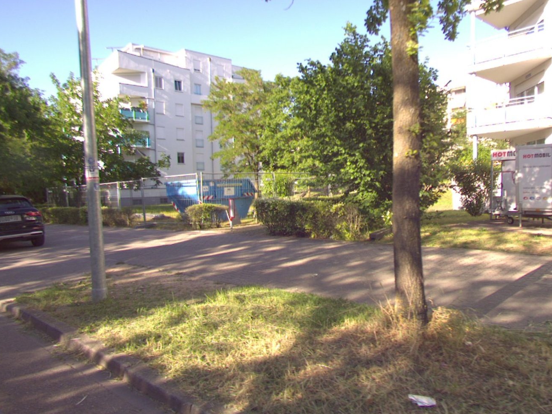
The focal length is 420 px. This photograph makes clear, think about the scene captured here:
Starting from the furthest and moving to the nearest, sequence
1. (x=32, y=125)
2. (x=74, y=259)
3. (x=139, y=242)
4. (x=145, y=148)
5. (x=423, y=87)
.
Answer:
(x=145, y=148) → (x=32, y=125) → (x=139, y=242) → (x=74, y=259) → (x=423, y=87)

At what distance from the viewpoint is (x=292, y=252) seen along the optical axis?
896 cm

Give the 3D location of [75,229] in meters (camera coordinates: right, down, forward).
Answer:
(-9.15, 0.97, 20.74)

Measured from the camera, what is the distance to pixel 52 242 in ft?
49.0

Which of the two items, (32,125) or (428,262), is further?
(32,125)

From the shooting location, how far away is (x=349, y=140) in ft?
33.5

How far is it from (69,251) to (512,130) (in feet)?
55.3

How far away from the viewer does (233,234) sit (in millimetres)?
13067

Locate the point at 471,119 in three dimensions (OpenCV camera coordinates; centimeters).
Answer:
(888, -388, 1835)

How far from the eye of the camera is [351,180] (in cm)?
1289

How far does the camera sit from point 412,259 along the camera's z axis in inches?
284

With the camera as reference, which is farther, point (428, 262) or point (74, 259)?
point (74, 259)

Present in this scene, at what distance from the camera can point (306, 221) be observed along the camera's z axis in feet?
36.7

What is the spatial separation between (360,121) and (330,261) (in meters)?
4.02

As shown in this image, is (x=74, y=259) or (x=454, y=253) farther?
(x=74, y=259)

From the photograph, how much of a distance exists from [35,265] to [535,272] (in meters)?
10.3

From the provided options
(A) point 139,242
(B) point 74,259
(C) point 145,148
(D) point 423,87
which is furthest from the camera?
(C) point 145,148

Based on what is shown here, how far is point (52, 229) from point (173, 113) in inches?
1219

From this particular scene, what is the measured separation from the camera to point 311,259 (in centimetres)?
818

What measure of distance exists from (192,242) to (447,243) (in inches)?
273

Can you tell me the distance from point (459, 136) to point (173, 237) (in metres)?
8.98

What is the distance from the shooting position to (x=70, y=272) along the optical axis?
8.92 meters

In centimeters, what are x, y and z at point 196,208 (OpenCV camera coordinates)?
(-266, 5, 1483)
